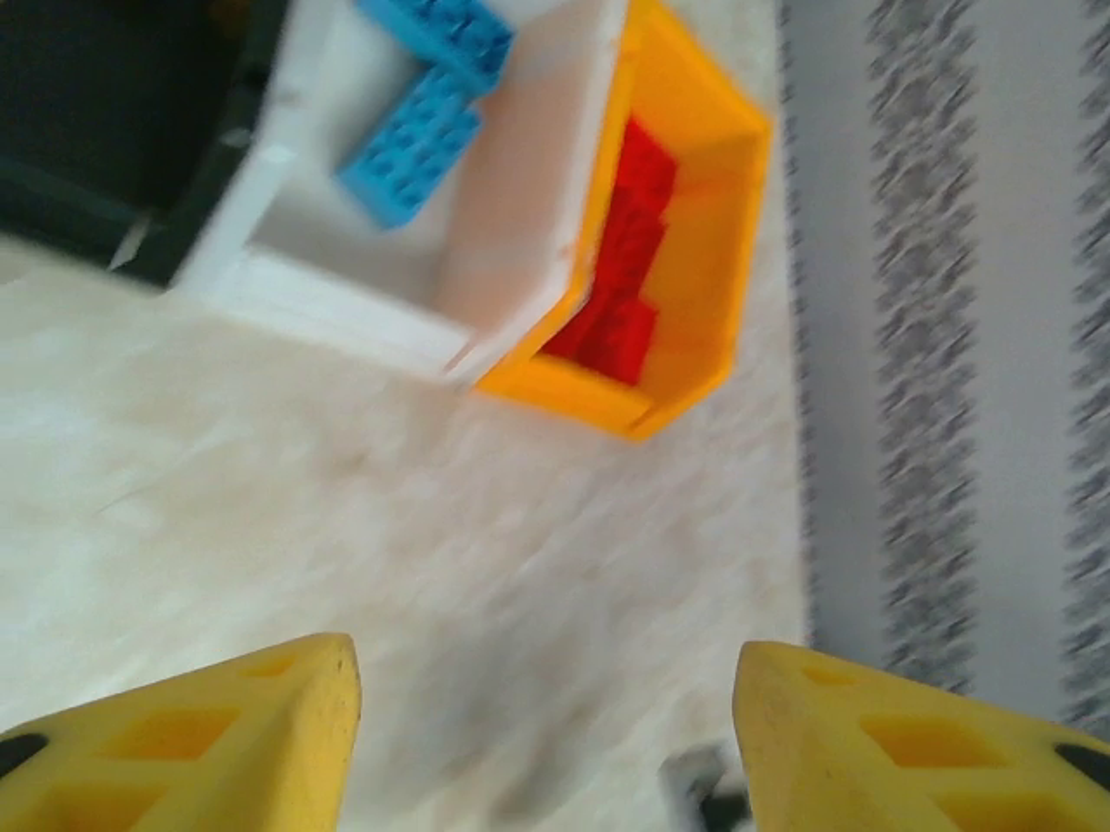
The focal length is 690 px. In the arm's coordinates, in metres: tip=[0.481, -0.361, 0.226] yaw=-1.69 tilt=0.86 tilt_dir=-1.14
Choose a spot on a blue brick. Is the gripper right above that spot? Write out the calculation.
Blue brick: pixel (394, 174)
Going straight down, the gripper lands at: (141, 499)
Gap right in the image ≈ 0.086 m
Gap up in the image ≈ 0.125 m
Image right, in the arm's axes = (cos(yaw), sin(yaw)) = (cos(-1.69), sin(-1.69)) = (-0.119, -0.993)
Image up, in the arm's axes = (-sin(yaw), cos(yaw)) = (0.993, -0.119)
Move = gap right * image right + gap up * image up = 0.086 * (-0.119, -0.993) + 0.125 * (0.993, -0.119) = (0.114, -0.100) m
Target = tip + move = (0.481, -0.361) + (0.114, -0.100) = (0.595, -0.461) m
Distance to move = sqrt(0.114^2 + (-0.100)^2) = 0.152 m
Lined up (within 0.02 m)? 0.152 >= 0.02, so no
